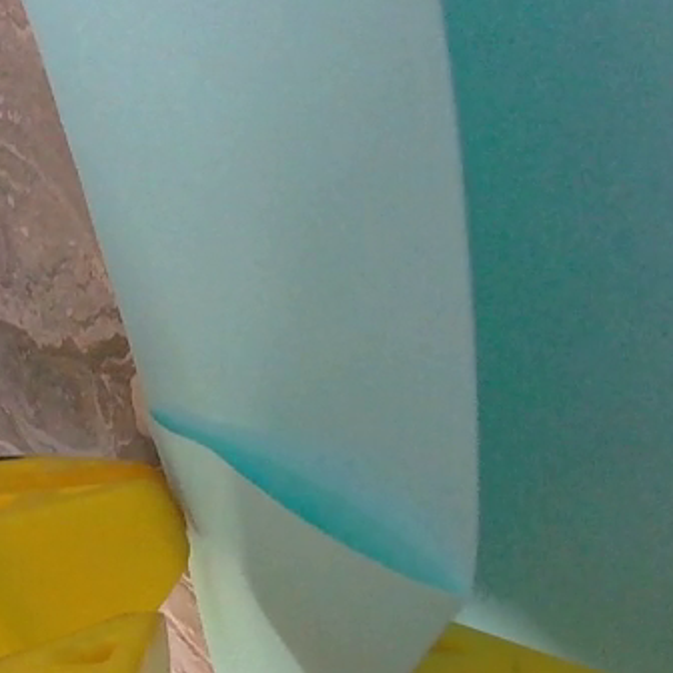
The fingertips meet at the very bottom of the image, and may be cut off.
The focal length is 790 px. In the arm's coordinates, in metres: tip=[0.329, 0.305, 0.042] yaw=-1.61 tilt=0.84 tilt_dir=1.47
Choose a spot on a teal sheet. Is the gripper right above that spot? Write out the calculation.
Teal sheet: at (313, 67)
Going straight down, the gripper lands at: (333, 598)
Offset right in the picture ≈ -0.013 m
Offset up in the picture ≈ 0.065 m
Picture right, in the arm's axes = (cos(yaw), sin(yaw)) = (cos(-1.61), sin(-1.61)) = (-0.039, -0.999)
Picture up, in the arm's axes = (-sin(yaw), cos(yaw)) = (0.999, -0.039)
Move = offset right × picture right + offset up × picture up = -0.013 × (-0.039, -0.999) + 0.065 × (0.999, -0.039) = (0.065, 0.010) m
Target = tip + move = (0.329, 0.305) + (0.065, 0.010) = (0.394, 0.315) m
Length of the move = √(0.065² + 0.010²) = 0.066 m
Lined up (within 0.02 m)? 0.066 ≥ 0.02, so no
